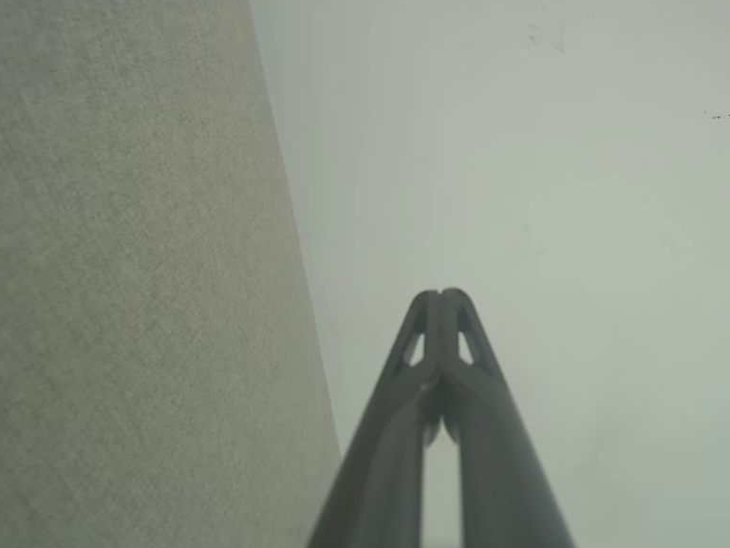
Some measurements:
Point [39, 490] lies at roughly 0.177 metres from the camera.
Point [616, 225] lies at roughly 0.550 metres from the camera.
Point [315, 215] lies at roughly 0.638 metres from the camera.
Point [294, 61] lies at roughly 0.563 metres from the camera.
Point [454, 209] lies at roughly 0.591 metres from the camera.
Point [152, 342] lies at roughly 0.231 metres from the camera.
